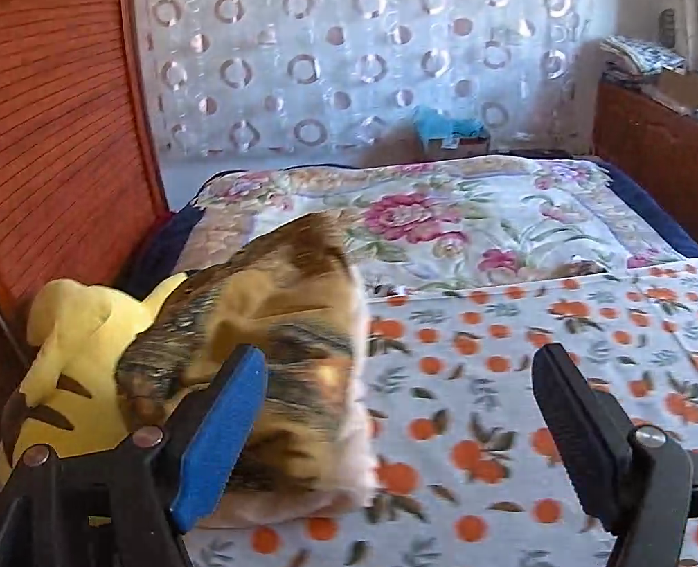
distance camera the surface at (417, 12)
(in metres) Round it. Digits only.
1.7

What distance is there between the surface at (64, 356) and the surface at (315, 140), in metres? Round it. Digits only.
1.7

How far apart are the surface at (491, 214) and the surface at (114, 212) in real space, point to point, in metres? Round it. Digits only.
1.0

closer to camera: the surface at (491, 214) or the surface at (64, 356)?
surface at (64, 356)

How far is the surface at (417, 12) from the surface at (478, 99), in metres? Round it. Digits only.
0.5

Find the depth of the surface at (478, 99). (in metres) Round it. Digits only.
1.9

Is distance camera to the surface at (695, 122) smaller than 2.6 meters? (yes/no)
Yes.

